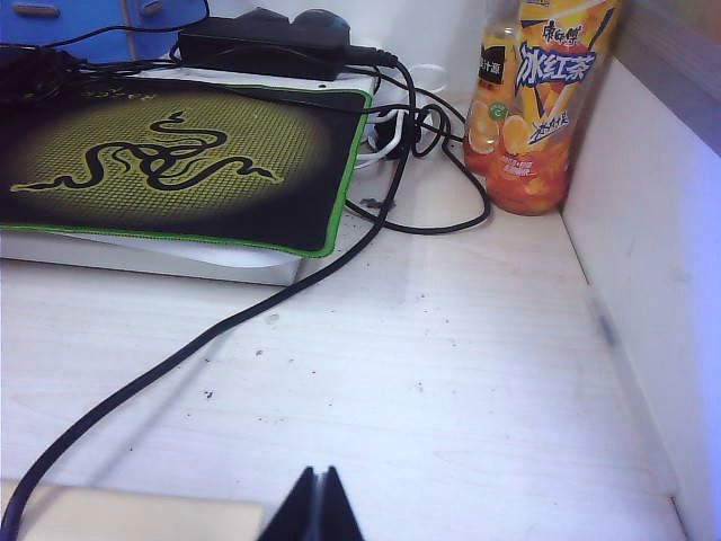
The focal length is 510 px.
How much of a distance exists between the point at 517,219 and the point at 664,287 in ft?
0.571

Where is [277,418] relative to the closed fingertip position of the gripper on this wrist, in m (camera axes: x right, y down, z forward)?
(-0.037, 0.040, 0.167)

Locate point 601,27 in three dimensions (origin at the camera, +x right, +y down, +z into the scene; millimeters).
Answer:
(156, -161, 343)

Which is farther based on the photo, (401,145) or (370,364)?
(401,145)

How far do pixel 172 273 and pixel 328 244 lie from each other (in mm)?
125

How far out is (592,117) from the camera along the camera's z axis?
15.53 inches

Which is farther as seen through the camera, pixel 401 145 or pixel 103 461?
pixel 401 145

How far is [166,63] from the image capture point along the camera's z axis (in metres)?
0.495

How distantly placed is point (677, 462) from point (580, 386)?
60 millimetres

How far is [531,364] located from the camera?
0.984 ft

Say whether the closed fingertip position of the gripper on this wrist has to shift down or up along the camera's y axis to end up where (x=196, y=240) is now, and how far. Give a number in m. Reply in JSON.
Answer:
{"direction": "up", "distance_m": 0.052}

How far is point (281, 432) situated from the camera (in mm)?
257

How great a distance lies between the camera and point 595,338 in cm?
31.9

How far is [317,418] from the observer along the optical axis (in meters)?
0.264

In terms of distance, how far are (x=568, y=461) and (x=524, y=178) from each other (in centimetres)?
23.6

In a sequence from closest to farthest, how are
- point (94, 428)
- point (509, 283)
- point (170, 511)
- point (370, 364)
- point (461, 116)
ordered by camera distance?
point (170, 511)
point (94, 428)
point (370, 364)
point (509, 283)
point (461, 116)

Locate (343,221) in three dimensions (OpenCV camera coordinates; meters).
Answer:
(-0.020, -0.039, 0.419)

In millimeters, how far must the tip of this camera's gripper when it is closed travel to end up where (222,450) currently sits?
171

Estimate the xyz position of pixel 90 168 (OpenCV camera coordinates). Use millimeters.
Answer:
(-179, -65, 333)

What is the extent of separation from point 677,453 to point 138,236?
0.290 metres

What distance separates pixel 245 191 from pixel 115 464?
16.4 cm

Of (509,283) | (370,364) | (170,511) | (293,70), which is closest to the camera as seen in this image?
(170,511)

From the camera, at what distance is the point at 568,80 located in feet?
1.202

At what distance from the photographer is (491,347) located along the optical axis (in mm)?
310

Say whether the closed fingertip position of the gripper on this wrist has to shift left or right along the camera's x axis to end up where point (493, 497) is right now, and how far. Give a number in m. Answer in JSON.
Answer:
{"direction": "right", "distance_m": 0.067}

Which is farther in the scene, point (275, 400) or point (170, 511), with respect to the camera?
point (275, 400)

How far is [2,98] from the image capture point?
15.76 inches
